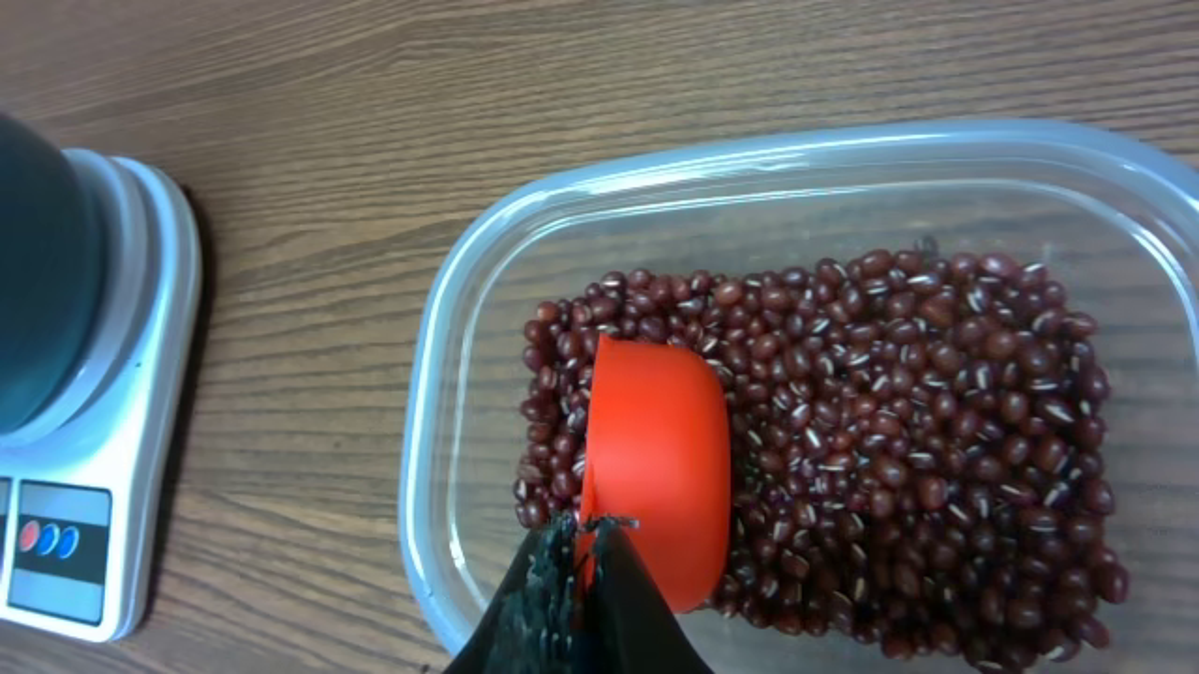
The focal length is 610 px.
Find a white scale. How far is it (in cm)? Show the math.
Pixel: (85, 455)
Edges: (52, 632), (135, 162)
Size in the image = √((135 − 52)² + (632 − 162)²) = 477 px
True size ≈ 21.4 cm
Distance = focal length × true size ÷ size in the image = 610 × 21.4 ÷ 477 = 27.4 cm
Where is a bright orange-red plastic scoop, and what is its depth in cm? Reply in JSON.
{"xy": [660, 465], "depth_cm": 12.5}
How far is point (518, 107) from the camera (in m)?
0.246
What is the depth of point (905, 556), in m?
0.137
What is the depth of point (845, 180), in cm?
12.4
